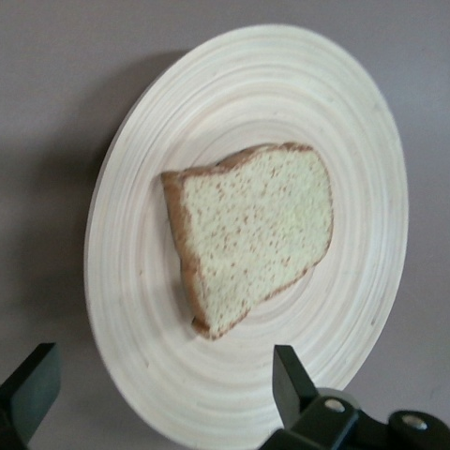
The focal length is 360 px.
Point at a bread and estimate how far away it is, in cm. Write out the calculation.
Position in the image: (251, 216)
Edges: (236, 154), (273, 296)
Size in pixels = √((273 − 236)² + (296 − 154)²) = 147 px
Real size ≈ 11.0 cm
Depth = focal length × real size ÷ size in pixels = 360 × 11.0 ÷ 147 = 26.9 cm
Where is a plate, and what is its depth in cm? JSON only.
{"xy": [263, 83], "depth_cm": 25.1}
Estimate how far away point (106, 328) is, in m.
0.203
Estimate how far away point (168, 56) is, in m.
0.245
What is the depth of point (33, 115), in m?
0.204
